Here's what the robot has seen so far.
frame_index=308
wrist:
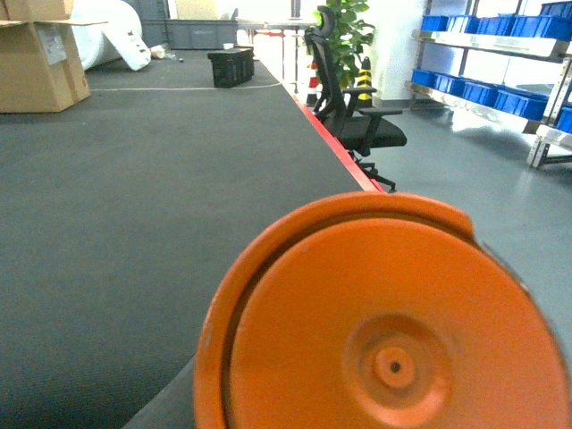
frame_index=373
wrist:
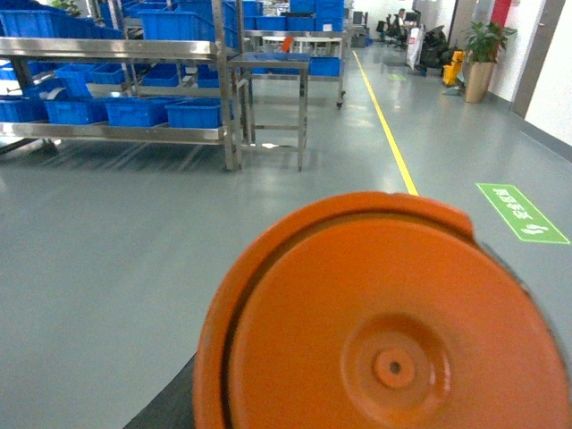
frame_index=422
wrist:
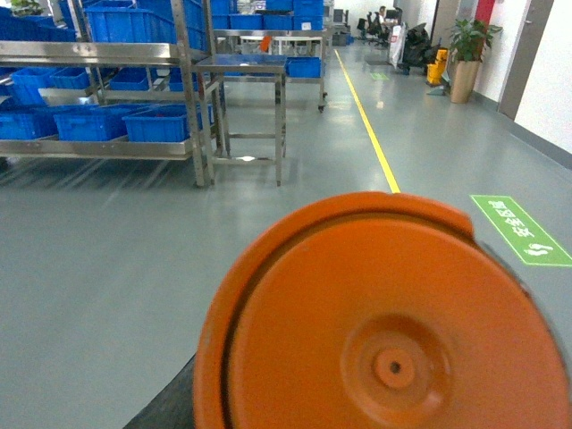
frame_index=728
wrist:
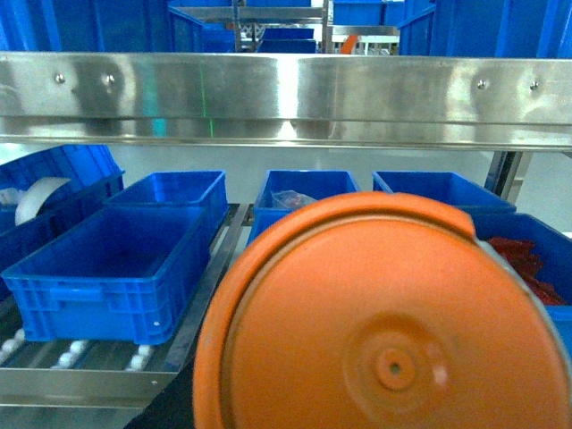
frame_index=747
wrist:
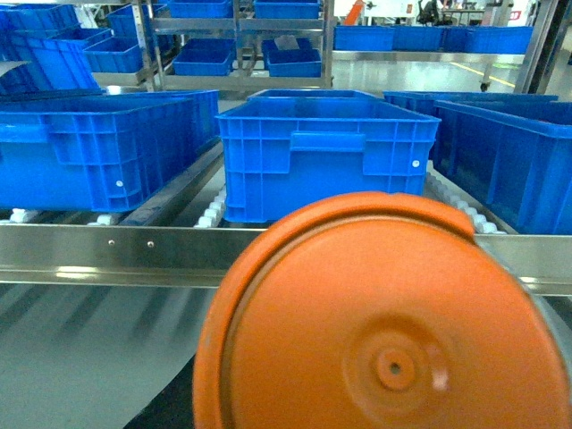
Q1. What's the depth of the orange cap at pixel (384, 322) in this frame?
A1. 8.9 centimetres

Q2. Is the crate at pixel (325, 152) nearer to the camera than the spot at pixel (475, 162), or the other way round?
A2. The crate at pixel (325, 152)

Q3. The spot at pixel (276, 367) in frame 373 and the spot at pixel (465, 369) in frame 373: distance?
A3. 4.0 centimetres

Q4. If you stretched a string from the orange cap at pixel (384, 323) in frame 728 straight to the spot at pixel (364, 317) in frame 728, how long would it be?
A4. 0.6 centimetres

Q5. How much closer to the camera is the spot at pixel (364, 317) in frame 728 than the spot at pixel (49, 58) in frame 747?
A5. 98.6 centimetres

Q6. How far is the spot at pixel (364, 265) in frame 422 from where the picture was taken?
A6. 8.1 centimetres

